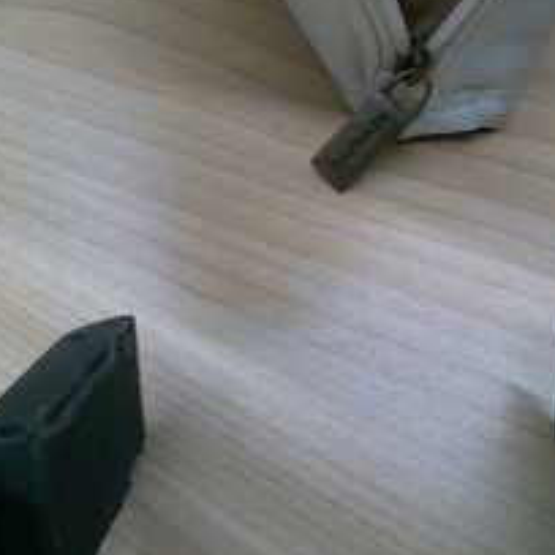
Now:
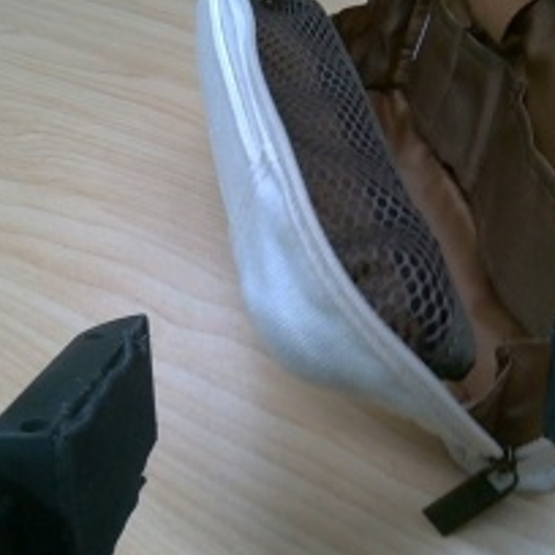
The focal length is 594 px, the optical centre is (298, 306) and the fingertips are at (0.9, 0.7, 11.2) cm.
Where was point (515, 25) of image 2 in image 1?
out of view
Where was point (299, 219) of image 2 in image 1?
out of view
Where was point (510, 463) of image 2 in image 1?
[418, 67]
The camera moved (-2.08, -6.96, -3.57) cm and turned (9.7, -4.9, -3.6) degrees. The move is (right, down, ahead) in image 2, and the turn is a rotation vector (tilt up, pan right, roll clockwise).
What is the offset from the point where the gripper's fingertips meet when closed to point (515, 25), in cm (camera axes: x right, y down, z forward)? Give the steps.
In image 1: out of view, so can't triangulate
Depth by eye ≈ 20.1 cm
Right of the camera = (x - centre x) * depth / focal length = (515 - 298) * 20.1 / 594 = 7.3 cm
Down from the camera = (y - centre y) * depth / focal length = (25 - 306) * 20.1 / 594 = -9.5 cm
From the fingertips = (right, down, depth) - fingertips = (7.3, -9.5, 20.1) - (0.9, 0.7, 11.2) = (6.4, -10.2, 8.9) cm
Would the fingertips close on that exact spot? no
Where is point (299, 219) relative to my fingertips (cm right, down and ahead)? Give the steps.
In image 1: out of view, so can't triangulate
Depth by eye ≈ 12.3 cm
Right of the camera = (x - centre x) * depth / focal length = (299 - 298) * 12.3 / 594 = 0.0 cm
Down from the camera = (y - centre y) * depth / focal length = (219 - 306) * 12.3 / 594 = -1.8 cm
From the fingertips = (right, down, depth) - fingertips = (0.0, -1.8, 12.3) - (0.9, 0.7, 11.2) = (-0.9, -2.5, 1.1) cm
Would the fingertips close on that exact spot? no
